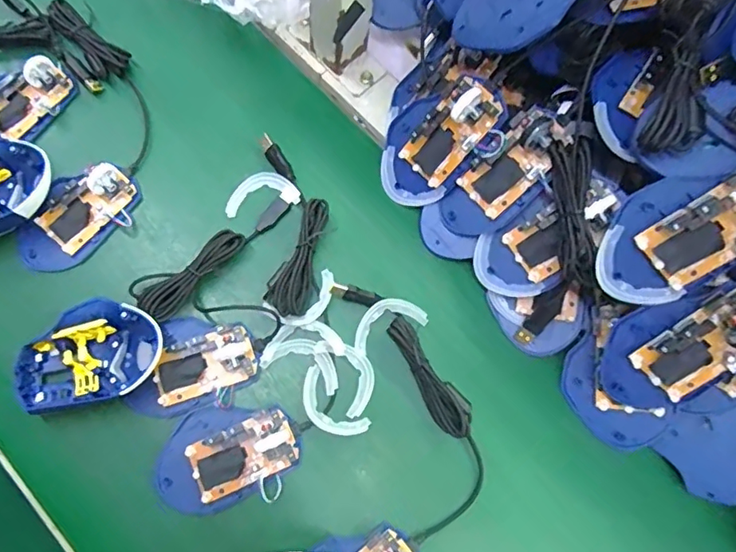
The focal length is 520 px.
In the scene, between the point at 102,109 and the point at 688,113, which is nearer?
the point at 688,113

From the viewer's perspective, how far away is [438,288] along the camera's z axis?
55.0 centimetres

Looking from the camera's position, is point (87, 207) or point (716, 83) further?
point (87, 207)

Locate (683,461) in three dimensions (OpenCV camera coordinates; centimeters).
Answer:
(23.1, 13.8, 41.7)

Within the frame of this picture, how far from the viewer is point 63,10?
0.461 metres

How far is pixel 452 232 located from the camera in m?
0.447

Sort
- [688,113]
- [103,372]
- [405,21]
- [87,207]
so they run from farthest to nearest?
[405,21] > [87,207] > [103,372] > [688,113]

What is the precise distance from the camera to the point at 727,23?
13.64 inches

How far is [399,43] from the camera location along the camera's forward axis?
493mm

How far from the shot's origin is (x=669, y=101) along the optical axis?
1.128ft

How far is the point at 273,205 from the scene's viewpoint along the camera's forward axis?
1.461ft

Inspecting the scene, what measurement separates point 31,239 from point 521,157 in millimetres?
401

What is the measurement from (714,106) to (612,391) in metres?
0.201

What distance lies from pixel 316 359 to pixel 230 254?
0.365 ft

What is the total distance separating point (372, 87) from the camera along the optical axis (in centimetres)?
48.4

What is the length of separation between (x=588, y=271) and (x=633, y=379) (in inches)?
3.45

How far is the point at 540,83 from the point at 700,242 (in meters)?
0.181

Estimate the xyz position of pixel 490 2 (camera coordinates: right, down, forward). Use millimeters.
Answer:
(87, -199, 397)

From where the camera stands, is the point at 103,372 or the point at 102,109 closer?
the point at 103,372

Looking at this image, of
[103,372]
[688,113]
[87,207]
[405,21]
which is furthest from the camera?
[405,21]

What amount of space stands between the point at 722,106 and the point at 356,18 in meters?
0.262

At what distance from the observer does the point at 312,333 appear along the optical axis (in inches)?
16.64

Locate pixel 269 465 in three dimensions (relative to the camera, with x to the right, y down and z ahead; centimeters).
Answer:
(-7.6, 14.4, 38.8)
